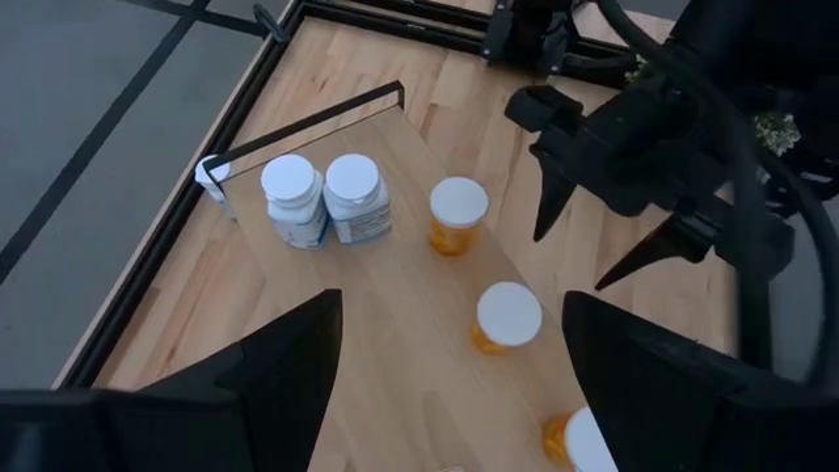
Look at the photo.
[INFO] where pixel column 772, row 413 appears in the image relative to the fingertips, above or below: below
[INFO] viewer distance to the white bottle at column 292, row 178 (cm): 31.2
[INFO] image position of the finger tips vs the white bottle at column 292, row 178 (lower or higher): lower
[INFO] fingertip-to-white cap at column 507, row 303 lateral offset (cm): right 4.9
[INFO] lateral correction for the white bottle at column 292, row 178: left
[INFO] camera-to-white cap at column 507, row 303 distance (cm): 29.9
